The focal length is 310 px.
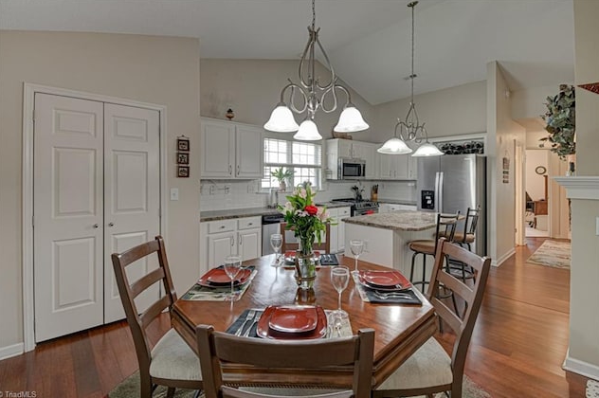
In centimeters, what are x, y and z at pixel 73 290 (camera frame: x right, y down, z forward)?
(-192, 78, 262)

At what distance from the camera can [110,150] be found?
9.06 ft

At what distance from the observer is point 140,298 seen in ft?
9.78

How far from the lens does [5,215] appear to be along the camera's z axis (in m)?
2.29

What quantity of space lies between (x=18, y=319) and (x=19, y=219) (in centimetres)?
77

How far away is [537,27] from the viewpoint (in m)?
4.03

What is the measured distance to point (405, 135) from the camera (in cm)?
651

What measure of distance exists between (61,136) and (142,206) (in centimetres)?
85

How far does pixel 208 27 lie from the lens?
3059 millimetres

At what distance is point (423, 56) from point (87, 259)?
210 inches

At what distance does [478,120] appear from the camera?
5402 mm

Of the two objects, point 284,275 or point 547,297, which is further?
point 547,297

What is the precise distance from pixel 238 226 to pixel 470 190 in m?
3.60

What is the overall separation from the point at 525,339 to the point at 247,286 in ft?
8.09

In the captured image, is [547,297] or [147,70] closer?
[147,70]

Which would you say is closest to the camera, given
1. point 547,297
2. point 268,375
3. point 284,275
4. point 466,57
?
point 268,375

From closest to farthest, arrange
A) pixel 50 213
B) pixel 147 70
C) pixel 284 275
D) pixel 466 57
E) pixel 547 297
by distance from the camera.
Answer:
pixel 284 275
pixel 50 213
pixel 147 70
pixel 547 297
pixel 466 57

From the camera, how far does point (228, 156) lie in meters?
4.14

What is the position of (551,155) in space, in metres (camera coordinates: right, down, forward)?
(5.81, -1.00, 7.14)

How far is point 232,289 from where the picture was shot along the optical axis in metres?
1.56

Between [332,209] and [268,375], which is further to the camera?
[332,209]

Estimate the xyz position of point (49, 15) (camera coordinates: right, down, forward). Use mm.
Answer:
(-1822, -1338, 2252)

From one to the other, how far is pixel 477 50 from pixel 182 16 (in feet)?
13.9
